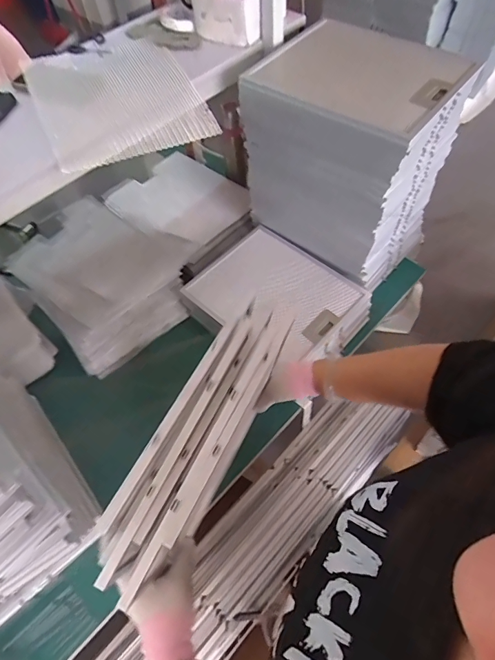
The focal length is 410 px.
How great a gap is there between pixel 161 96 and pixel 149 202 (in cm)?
48.3

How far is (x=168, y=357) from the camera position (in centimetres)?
103.2

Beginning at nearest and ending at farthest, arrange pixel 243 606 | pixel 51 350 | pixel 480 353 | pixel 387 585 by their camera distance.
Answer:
pixel 387 585, pixel 480 353, pixel 243 606, pixel 51 350

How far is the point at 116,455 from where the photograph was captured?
100.0cm

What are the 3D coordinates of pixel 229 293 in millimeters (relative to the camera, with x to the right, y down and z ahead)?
(-41, -86, 953)

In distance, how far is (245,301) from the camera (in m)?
0.952

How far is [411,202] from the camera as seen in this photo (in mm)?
865

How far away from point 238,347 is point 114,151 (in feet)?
1.393

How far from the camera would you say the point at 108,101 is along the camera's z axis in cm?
71.3

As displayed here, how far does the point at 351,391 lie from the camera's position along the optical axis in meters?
0.589

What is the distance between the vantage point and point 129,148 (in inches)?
26.03

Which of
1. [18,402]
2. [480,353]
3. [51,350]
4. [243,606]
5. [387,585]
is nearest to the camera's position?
[387,585]

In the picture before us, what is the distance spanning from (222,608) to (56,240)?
930 millimetres

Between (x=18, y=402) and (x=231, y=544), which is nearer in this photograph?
(x=18, y=402)

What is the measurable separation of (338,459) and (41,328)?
0.789 m

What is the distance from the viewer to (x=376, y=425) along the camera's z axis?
95.0 cm

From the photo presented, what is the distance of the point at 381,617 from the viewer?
0.898 feet

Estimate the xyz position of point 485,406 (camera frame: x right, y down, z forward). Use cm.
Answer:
(19.5, 6.2, 33.4)

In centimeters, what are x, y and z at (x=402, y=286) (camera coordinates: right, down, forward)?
(39.7, -11.2, 104.4)

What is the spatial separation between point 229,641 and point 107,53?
3.905ft

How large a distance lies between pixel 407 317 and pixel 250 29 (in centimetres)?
126.7

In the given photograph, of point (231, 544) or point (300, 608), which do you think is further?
point (231, 544)
